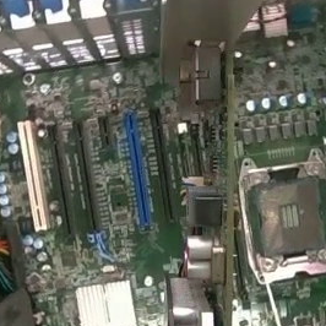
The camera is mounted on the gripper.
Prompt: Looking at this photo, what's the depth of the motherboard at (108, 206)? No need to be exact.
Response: It's roughly 39 centimetres from the lens.

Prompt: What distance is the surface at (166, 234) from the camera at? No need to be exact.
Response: 39 centimetres, roughly.

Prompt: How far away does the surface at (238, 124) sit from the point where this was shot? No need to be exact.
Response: 39 centimetres or so.

